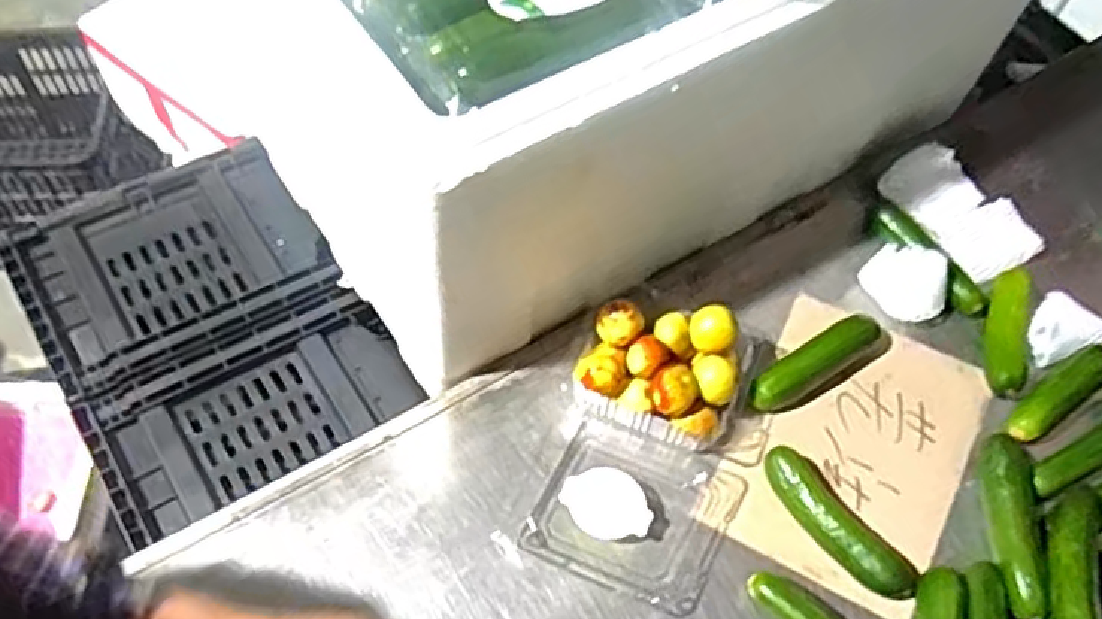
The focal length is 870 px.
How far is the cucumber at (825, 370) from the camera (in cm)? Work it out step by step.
Endpoints: (749, 408), (880, 325)
Physical size ≈ 12.3 cm
Size in the image = √((880 - 749)² + (408 - 325)²) = 155 px
Depth = focal length · physical size / size in the image = 870 · 12.3 / 155 = 69.0 cm
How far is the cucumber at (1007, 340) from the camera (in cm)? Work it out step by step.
Endpoints: (1013, 269), (1004, 398)
Physical size ≈ 10.7 cm
Size in the image = √((1013 - 1004)² + (398 - 269)²) = 129 px
Depth = focal length · physical size / size in the image = 870 · 10.7 / 129 = 72.2 cm
